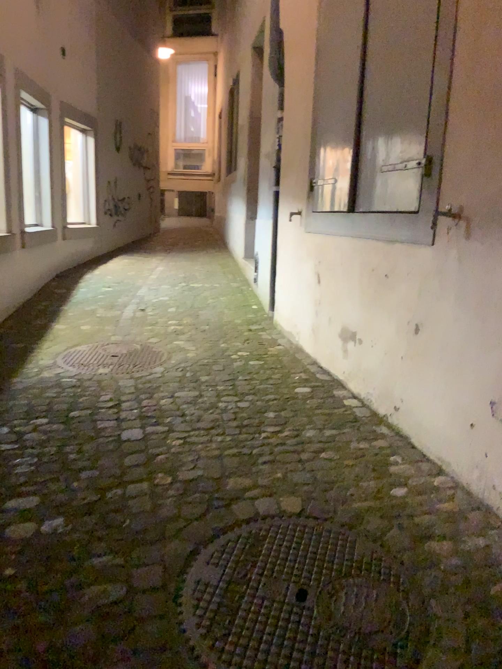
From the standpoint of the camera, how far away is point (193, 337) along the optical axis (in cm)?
403

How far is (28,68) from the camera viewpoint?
461 centimetres

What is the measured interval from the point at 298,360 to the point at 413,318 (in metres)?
1.24

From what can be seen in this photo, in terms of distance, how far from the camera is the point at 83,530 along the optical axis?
6.19 feet

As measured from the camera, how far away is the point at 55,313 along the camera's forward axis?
4.48m

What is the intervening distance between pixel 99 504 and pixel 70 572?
0.35 meters

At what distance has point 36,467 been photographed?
7.45 feet

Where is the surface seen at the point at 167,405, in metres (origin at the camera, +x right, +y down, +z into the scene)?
(-0.43, 0.40, 2.87)

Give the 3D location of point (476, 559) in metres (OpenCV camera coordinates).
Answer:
(0.73, 0.75, 1.80)

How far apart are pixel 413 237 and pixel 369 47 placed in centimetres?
107

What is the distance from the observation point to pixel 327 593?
165 cm

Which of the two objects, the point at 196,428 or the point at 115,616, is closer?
the point at 115,616

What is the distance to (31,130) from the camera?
15.3 ft

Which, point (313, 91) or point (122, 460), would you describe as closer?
point (122, 460)

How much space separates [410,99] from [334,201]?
2.81ft

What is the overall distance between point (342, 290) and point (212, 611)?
2.02 m

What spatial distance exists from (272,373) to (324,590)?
177 cm

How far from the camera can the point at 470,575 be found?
1.73 m

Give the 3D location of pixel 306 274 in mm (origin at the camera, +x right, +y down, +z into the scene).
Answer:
(382, -360, 3785)

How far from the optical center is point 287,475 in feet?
7.36

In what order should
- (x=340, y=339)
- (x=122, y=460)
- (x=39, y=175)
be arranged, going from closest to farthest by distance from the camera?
1. (x=122, y=460)
2. (x=340, y=339)
3. (x=39, y=175)

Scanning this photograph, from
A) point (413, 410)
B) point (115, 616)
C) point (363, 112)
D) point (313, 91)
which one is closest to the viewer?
point (115, 616)

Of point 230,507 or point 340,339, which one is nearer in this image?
point 230,507
